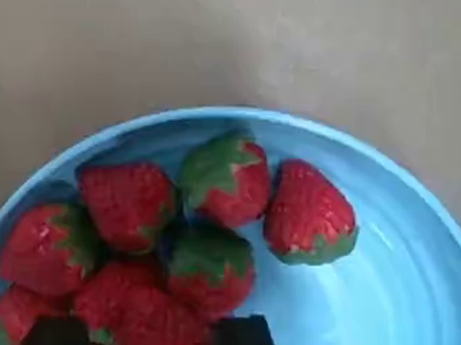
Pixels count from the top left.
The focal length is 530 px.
Width of the dark red strawberry at (311,229) please. (Unit: meters) 0.030 meters.
Give the depth of the shallow blue bowl relative to the camera. (Unit: meters) 0.199 meters.
